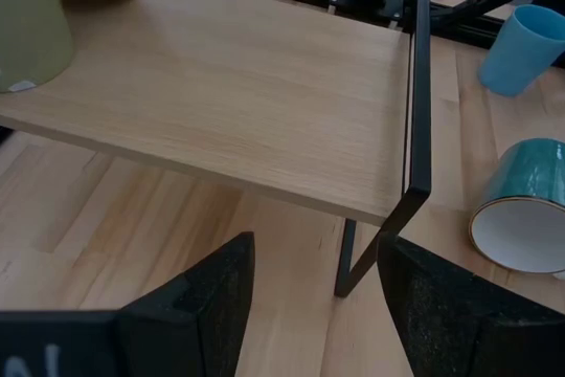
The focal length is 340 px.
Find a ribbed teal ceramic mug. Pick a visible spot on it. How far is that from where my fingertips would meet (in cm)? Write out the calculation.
Where the fingertips would meet: pixel (322, 251), depth ≈ 11.0 cm
Ribbed teal ceramic mug: pixel (532, 218), depth ≈ 30.7 cm
Forward = object depth − fingertip depth = 30.7 − 11.0 = 19.7 cm
Right of the fingertips ≈ 21.0 cm
Down from the fingertips ≈ 0.5 cm
Distance = √(forward² + right² + down²) = √(19.7² + 21.0² + 0.5²) = 28.8 cm
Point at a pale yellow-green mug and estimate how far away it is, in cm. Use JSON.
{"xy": [13, 41], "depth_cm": 18.8}
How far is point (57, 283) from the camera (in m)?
0.290
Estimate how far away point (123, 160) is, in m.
0.365
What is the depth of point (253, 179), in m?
0.197
